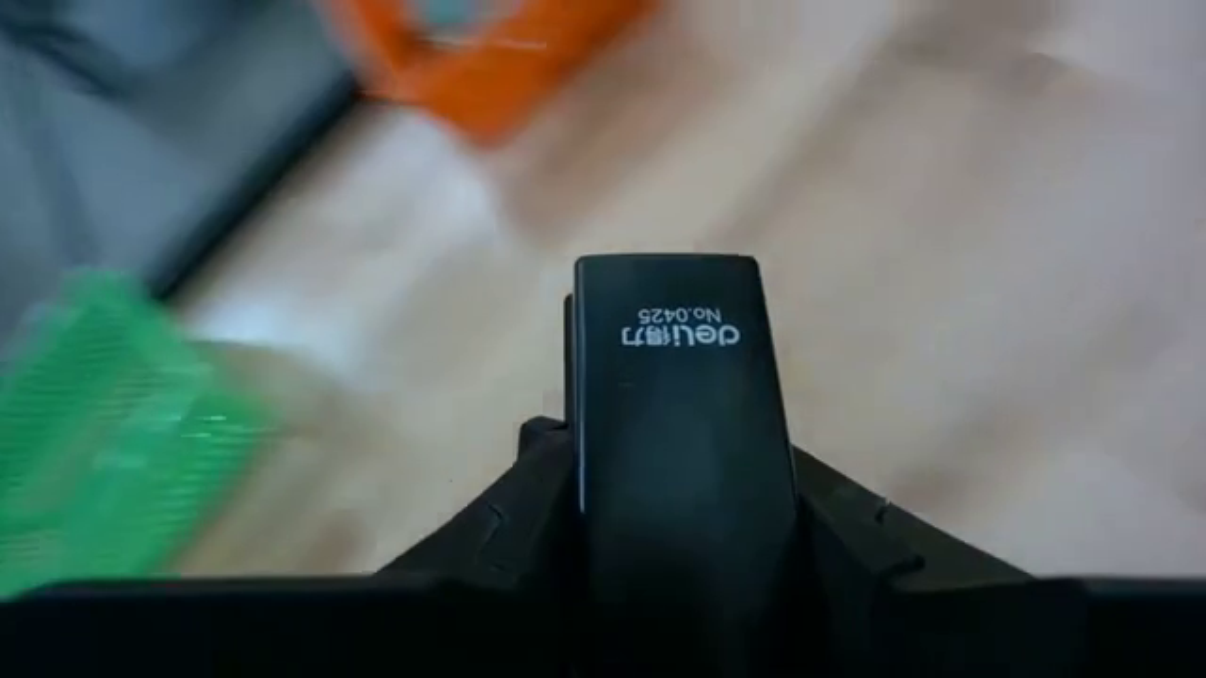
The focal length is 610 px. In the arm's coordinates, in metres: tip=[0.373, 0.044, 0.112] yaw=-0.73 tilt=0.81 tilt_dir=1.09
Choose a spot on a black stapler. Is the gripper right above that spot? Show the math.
Black stapler: pixel (681, 434)
Where the gripper would land: (664, 450)
Error right in the picture ≈ 0.007 m
Error up in the picture ≈ -0.006 m (measured in the arm's xy plane; from this camera angle, the point appears above the landing spot)
Picture right, in the arm's axes = (cos(yaw), sin(yaw)) = (cos(-0.73), sin(-0.73)) = (0.745, -0.667)
Picture up, in the arm's axes = (-sin(yaw), cos(yaw)) = (0.667, 0.745)
Move = error right × picture right + error up × picture up = 0.007 × (0.745, -0.667) + (-0.006) × (0.667, 0.745) = (0.001, -0.009) m
Goal = tip + move = (0.373, 0.044) + (0.001, -0.009) = (0.374, 0.035) m
Length of the move = √(0.001² + (-0.009)²) = 0.009 m
Lined up (within 0.02 m)? 0.009 < 0.02, so yes
